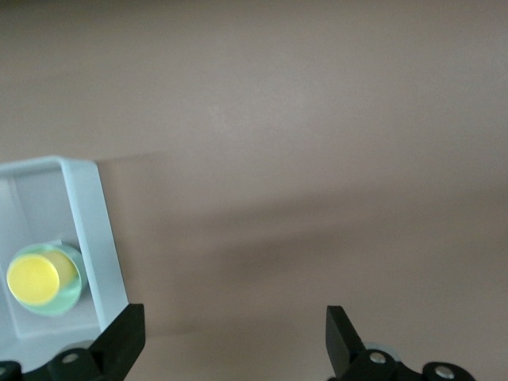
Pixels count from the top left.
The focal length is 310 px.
(1) How far left or right of the fingertips is the bowl seen at (73,285), in meters?
Solution: 0.288 to the left
(2) Measured only along the gripper's pointing direction, how far away from the fingertips is the bin seen at (89,225), in meters? Number only.
Solution: 0.275
(3) How much approach distance remains between the fingertips and the bowl seen at (73,285), in meters? Number only.
Solution: 0.322
